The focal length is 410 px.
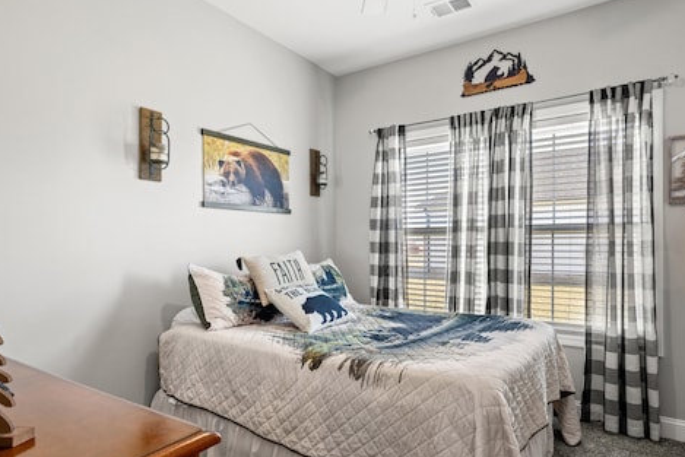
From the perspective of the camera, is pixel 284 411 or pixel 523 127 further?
pixel 523 127

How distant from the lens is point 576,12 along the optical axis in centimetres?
286

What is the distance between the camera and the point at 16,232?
7.23ft

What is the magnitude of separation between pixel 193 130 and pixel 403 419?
2.35m

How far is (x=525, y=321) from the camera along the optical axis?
2361 millimetres

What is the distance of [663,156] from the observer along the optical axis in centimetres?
249

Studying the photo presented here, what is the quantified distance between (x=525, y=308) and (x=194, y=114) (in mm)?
2707

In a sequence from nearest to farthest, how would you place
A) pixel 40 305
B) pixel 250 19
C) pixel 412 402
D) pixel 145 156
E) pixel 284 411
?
pixel 412 402 → pixel 284 411 → pixel 40 305 → pixel 145 156 → pixel 250 19

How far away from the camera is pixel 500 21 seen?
10.0 ft

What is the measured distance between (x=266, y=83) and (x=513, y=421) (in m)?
3.06

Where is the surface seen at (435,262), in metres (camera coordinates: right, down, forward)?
(0.83, 0.30, 3.54)

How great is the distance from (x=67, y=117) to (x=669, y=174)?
355 cm

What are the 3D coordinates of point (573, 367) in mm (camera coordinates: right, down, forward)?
(1668, 1002, 2773)

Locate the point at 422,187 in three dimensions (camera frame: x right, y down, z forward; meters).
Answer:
(0.72, -0.36, 3.62)

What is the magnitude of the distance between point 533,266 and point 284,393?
208 centimetres

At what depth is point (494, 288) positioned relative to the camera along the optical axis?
302cm

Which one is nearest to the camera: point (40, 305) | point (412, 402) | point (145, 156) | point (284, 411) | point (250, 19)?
point (412, 402)

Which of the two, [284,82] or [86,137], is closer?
[86,137]

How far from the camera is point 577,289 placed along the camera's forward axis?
2810 mm

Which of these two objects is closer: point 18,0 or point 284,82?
point 18,0

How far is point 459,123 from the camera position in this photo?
3.30 meters

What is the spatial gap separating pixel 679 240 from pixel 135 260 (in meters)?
3.40

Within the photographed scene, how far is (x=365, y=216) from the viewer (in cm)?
392
